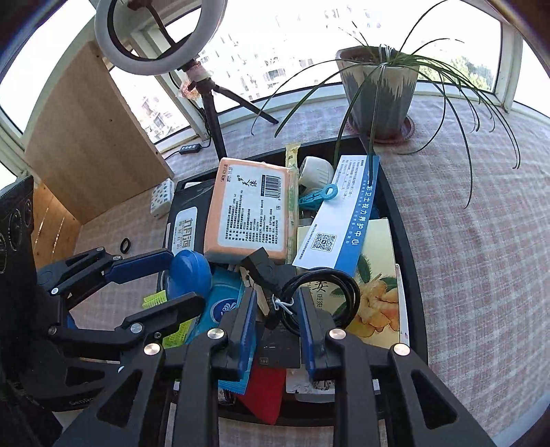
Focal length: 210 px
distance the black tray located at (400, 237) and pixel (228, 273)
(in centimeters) around 18.4 centimeters
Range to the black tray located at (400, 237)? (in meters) around 0.189 meters
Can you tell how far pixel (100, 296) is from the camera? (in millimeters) around 382 millimeters
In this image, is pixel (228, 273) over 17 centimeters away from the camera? yes
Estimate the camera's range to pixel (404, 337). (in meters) around 0.135 meters
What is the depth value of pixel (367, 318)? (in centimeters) around 15.0 centimeters
